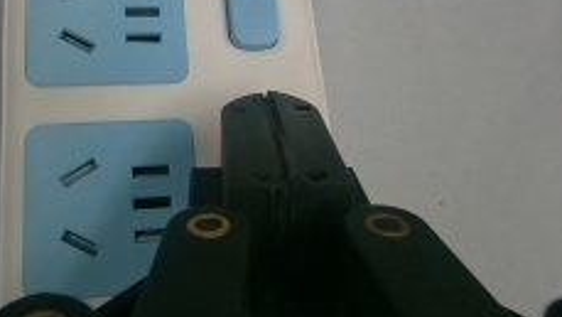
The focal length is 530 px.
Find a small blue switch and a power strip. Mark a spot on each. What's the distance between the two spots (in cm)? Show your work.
Small blue switch: pixel (254, 28), depth: about 11.9 cm
Power strip: pixel (160, 13), depth: about 11.7 cm
Offset across the image: about 2.1 cm
Depth offset = 11.9 - 11.7 = 0.2 cm
Distance = sqrt(offset across the image^2 + depth offset^2) = sqrt(2.1^2 + 0.2^2) = 2.1 cm
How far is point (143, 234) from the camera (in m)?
0.105
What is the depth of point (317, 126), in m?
0.088
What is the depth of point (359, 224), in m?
0.072
